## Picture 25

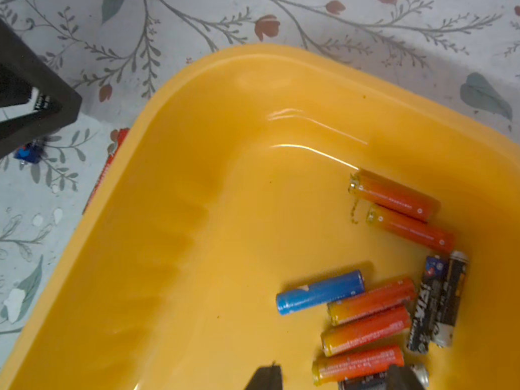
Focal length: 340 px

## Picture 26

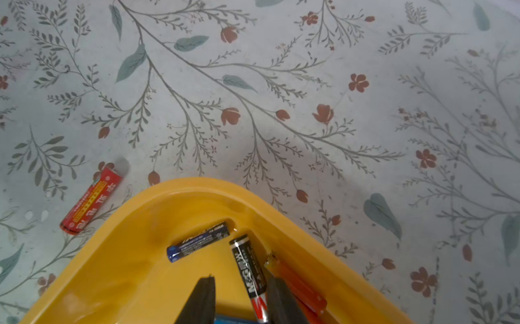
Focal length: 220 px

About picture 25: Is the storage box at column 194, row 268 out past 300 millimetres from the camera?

no

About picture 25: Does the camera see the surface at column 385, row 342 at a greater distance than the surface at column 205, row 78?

yes

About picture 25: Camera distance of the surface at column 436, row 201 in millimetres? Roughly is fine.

157 millimetres

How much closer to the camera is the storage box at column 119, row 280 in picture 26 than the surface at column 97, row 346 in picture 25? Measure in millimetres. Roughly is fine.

34 millimetres

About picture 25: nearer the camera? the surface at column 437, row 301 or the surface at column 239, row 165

the surface at column 437, row 301

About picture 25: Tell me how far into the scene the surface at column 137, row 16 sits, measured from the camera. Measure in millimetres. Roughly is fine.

232 millimetres

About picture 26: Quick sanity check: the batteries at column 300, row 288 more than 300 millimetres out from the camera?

no

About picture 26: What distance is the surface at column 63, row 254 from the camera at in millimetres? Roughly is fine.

145 millimetres

